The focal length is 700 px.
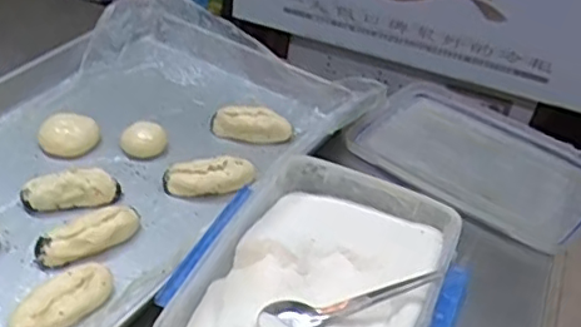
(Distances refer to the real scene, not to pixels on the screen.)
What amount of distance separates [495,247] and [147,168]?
1.440ft

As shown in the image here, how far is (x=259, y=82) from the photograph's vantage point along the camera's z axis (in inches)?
42.20

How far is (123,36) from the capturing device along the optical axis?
1104mm

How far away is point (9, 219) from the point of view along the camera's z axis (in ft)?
2.577

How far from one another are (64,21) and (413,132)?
75.0 centimetres

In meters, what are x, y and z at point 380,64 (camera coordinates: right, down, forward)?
(0.338, -0.375, 2.719)

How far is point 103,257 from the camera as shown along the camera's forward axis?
30.08 inches

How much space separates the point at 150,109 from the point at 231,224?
1.267ft

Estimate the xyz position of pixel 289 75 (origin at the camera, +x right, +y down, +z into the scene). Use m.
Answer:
(-0.002, -0.128, 1.038)

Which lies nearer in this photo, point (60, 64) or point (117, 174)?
point (117, 174)

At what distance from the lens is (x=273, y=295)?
26.86 inches

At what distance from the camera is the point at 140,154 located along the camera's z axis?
3.019 feet

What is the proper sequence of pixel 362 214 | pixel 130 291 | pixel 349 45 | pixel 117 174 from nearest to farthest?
pixel 130 291 → pixel 362 214 → pixel 117 174 → pixel 349 45

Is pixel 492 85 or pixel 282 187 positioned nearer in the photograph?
pixel 282 187

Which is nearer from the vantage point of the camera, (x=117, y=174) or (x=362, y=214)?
(x=362, y=214)

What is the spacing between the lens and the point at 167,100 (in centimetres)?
103.8

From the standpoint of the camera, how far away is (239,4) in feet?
9.241

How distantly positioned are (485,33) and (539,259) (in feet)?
5.773

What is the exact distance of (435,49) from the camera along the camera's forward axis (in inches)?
101.25

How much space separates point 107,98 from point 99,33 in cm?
12.1

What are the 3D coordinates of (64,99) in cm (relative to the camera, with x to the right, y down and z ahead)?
(-33.7, -9.6, 102.1)

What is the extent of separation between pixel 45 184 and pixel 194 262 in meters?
0.251

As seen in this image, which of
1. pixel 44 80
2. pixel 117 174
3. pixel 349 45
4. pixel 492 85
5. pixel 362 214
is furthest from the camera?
pixel 349 45
